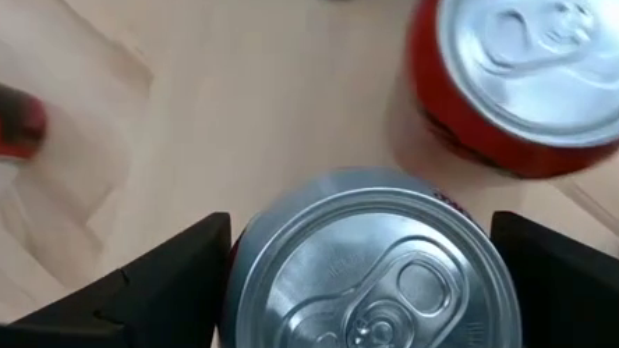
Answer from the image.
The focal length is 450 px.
If you measured from the camera, would pixel 24,135 or the red can at pixel 558,31 be closer?
Answer:
The red can at pixel 558,31
Which is nearest the camera out of the silver can at pixel 370,295 and pixel 226,38?
Answer:
The silver can at pixel 370,295
ok so pixel 268,100 and pixel 554,169, which one is further away from the camera in this shot
Answer:
Pixel 268,100
Depth of pixel 509,109 from the viewer? Roughly is fine.
Answer:
10 cm
Could you estimate how far pixel 191,252 is from the camera? Roughly is fine.
Answer:
8 cm
